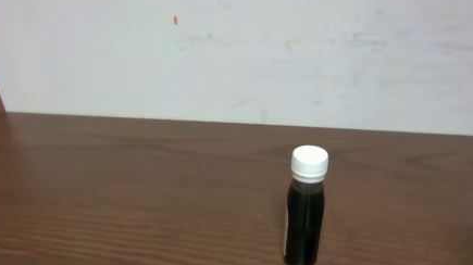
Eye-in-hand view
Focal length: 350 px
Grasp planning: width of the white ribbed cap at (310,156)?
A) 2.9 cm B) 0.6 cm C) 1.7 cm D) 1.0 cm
A)

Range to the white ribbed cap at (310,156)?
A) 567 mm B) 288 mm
B)

